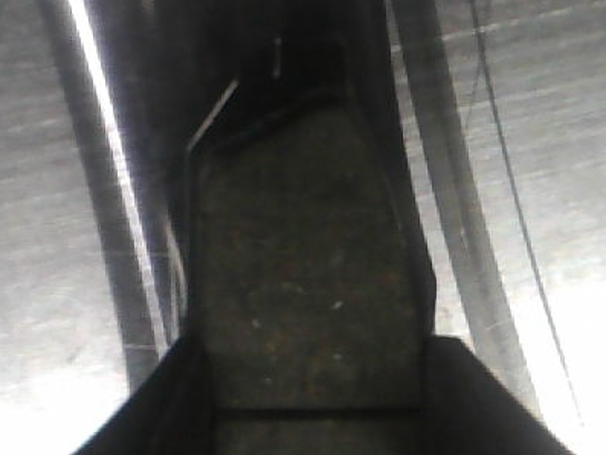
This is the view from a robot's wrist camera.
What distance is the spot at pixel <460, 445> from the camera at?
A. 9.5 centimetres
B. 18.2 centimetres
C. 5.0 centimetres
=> A. 9.5 centimetres
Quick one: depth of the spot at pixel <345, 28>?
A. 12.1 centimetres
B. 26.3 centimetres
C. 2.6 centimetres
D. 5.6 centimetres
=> A. 12.1 centimetres
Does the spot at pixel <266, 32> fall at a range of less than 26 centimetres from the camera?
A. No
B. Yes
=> B. Yes
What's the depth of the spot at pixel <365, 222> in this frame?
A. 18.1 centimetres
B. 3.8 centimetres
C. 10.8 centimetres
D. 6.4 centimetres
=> C. 10.8 centimetres
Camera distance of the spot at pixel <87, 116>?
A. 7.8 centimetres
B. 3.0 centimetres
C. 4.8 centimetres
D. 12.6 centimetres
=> D. 12.6 centimetres
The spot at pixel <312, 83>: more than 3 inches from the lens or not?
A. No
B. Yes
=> B. Yes
